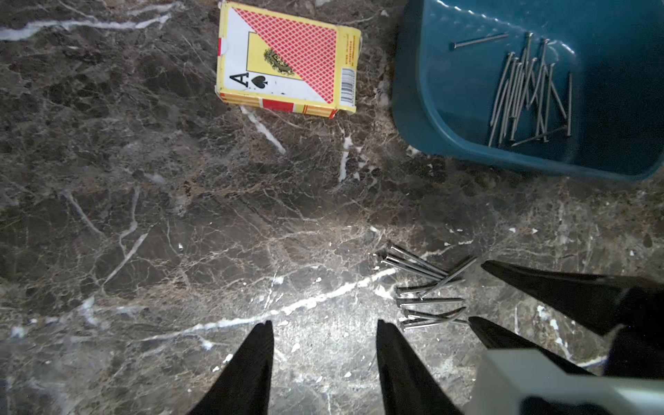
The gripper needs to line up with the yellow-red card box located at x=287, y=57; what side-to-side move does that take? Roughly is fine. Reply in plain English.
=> About 3 centimeters to the left.
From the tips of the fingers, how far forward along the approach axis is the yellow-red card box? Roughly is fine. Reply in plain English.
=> I'd say 15 centimeters.
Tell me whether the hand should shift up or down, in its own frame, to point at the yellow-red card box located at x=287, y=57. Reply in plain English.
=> You'd move up.
